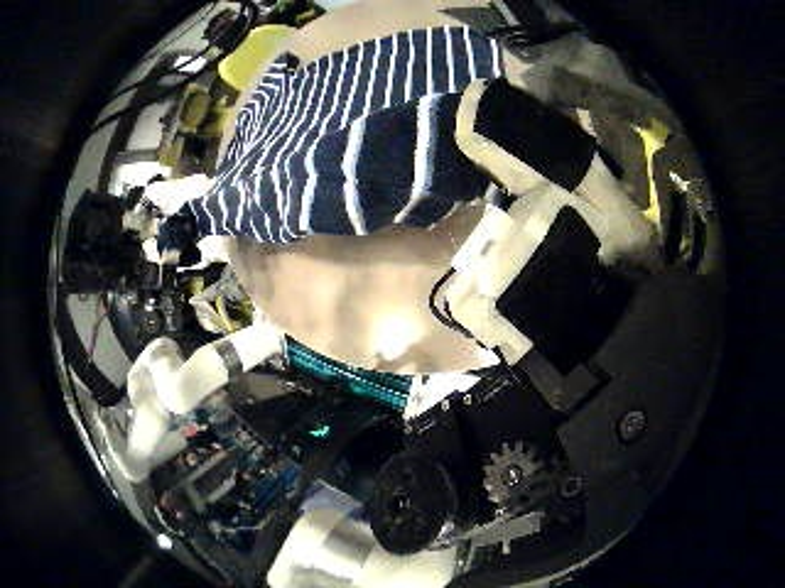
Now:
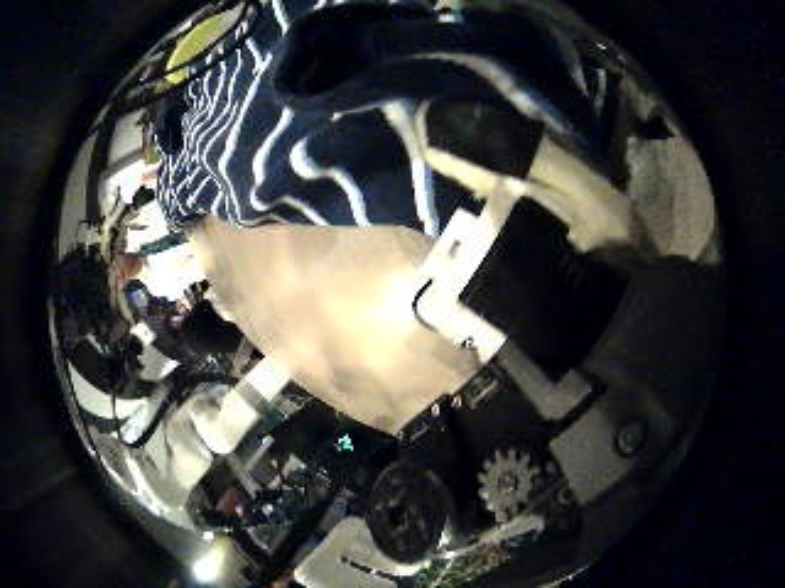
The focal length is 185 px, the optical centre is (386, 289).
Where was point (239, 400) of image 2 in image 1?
[211, 354]
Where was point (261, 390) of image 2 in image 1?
[240, 351]
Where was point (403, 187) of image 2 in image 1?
[415, 117]
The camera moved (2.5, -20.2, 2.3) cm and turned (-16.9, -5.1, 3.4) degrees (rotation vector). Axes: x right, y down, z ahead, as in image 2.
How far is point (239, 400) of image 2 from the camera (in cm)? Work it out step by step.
Same point in image 1: (211, 354)
Lens distortion: too large to triangulate
Estimated depth ≈ 32.0 cm
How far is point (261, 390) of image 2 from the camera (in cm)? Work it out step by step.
Same point in image 1: (240, 351)
Lens distortion: too large to triangulate
Estimated depth ≈ 36.4 cm
